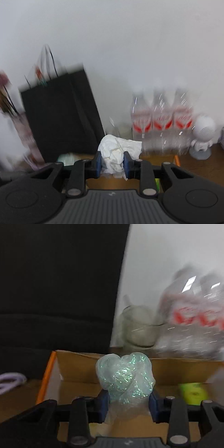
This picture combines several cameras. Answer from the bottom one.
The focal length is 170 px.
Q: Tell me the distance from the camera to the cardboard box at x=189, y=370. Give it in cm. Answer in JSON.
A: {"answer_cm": 30.0}
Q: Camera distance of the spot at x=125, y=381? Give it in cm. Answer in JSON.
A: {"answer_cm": 13.2}
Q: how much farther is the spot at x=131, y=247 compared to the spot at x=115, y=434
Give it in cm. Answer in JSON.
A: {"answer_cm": 6.4}
